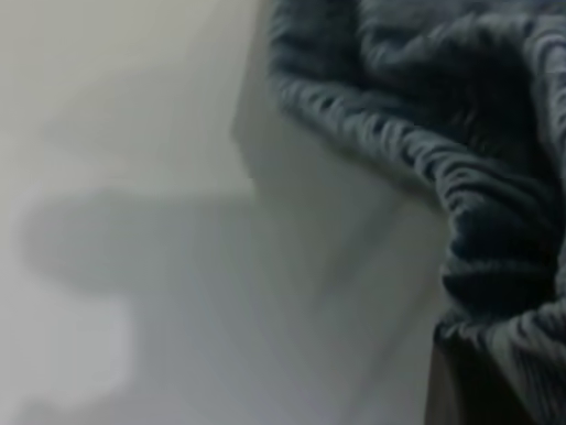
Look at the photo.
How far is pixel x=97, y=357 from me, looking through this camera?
Its depth is about 20.8 cm.
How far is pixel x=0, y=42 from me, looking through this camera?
Its depth is about 21.2 cm.
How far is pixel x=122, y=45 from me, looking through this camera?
Its depth is about 21.9 cm.
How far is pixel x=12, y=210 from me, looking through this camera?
Its depth is about 20.8 cm.
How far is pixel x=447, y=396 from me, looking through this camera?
Its depth is about 10.1 cm.
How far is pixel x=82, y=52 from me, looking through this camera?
Its depth is about 21.6 cm.
